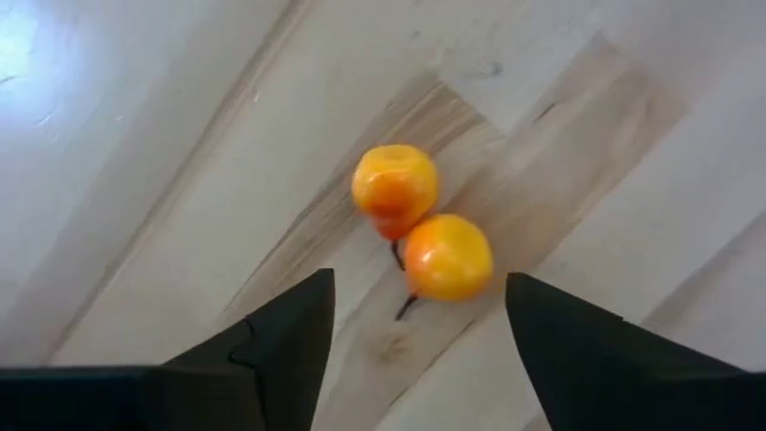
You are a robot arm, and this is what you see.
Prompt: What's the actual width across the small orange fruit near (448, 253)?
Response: 0.029 m

